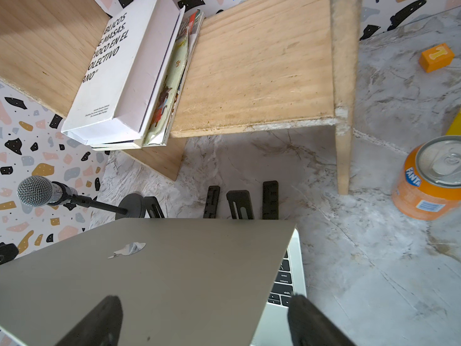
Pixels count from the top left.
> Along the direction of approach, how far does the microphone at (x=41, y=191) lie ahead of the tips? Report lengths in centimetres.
25.7 centimetres
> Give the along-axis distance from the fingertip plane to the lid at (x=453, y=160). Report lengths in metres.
0.140 metres
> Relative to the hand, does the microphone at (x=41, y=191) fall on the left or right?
Left
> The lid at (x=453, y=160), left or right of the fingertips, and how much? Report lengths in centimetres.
Right: 24.8 centimetres
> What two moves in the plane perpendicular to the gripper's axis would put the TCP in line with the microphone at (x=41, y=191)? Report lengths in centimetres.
Left: 29.0 centimetres, down: 8.3 centimetres
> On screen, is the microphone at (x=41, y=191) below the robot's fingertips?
No
